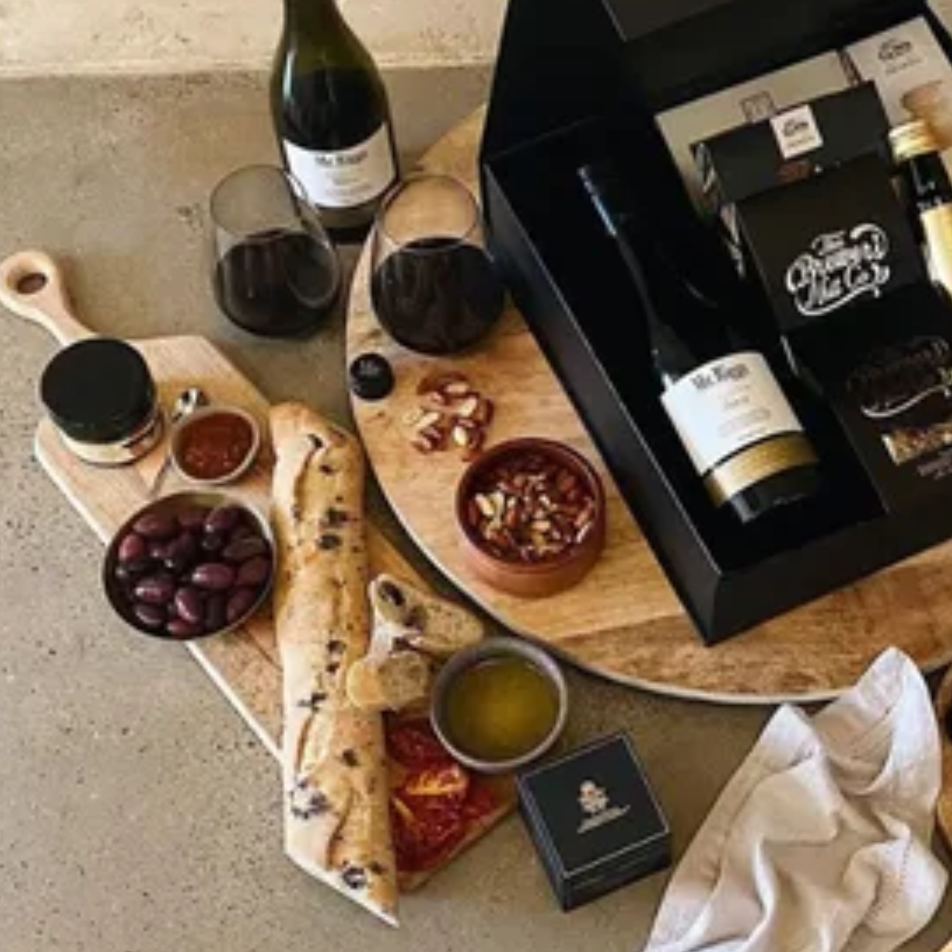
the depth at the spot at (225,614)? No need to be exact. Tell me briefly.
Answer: Roughly 2.1 metres from the viewpoint.
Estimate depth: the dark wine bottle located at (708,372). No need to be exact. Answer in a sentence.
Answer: That's 2.0 metres.
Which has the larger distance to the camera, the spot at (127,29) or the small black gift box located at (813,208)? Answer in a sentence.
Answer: That's the spot at (127,29).
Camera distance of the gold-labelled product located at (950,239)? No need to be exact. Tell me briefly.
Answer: Depth: 2.1 metres.
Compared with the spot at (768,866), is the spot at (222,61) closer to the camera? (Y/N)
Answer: N
